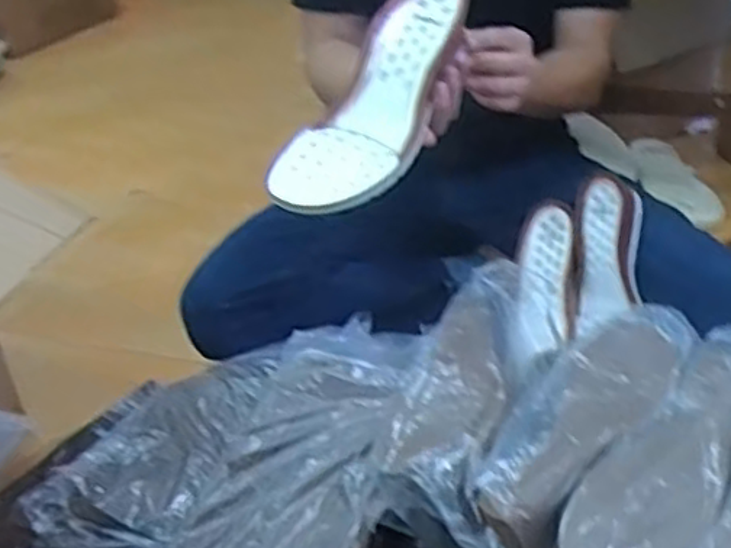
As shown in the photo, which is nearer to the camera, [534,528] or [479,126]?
[534,528]

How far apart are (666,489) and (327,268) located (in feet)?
1.883

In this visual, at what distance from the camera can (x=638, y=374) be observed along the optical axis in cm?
63.0

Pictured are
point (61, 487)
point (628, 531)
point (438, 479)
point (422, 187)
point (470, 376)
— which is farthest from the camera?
point (422, 187)

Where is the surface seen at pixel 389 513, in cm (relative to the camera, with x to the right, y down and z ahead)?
(1.8, 17.3, 62.1)

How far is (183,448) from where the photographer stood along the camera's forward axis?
77.3 centimetres

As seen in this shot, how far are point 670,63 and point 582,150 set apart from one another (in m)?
0.339

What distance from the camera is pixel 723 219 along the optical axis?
1263mm

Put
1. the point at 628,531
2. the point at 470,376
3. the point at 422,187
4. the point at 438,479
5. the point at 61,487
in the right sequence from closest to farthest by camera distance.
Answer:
the point at 628,531 < the point at 438,479 < the point at 470,376 < the point at 61,487 < the point at 422,187

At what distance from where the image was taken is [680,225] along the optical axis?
101.7 cm

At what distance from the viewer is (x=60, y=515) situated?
0.748 m

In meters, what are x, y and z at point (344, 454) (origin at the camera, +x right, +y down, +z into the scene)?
(-0.015, 0.136, 0.658)

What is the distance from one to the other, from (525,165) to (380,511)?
646mm

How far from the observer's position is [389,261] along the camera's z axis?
1.062 meters

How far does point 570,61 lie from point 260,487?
26.72 inches

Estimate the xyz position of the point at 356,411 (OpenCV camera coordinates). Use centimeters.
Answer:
(-0.6, 10.6, 67.5)

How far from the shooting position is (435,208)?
1.062 m

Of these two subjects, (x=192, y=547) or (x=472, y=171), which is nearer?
(x=192, y=547)

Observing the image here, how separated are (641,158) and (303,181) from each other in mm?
859

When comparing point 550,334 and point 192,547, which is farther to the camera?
point 550,334

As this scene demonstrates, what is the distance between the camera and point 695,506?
520 mm

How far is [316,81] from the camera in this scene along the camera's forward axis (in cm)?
110.4

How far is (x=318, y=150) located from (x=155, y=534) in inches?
13.35
